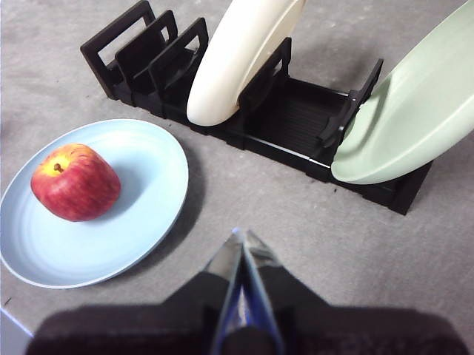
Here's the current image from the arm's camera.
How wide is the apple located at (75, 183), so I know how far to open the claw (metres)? roughly 0.073 m
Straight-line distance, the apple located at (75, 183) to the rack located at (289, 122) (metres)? roughly 0.234 m
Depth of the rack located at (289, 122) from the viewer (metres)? roughly 0.391 m
